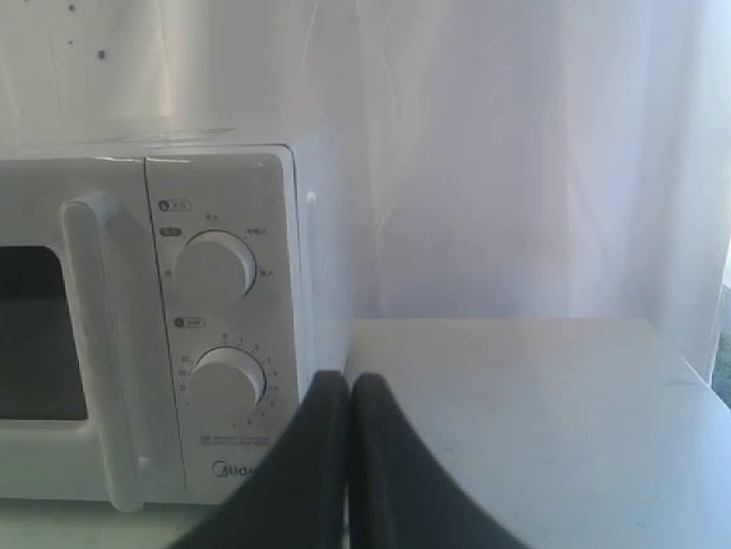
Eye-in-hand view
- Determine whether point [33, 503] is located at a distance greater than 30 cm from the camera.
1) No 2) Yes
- 2
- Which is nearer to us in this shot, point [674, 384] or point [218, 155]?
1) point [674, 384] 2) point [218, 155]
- 2
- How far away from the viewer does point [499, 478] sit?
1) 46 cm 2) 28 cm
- 1
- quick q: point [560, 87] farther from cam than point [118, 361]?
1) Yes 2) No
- 1
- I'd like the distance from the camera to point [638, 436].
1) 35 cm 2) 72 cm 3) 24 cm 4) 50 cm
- 4
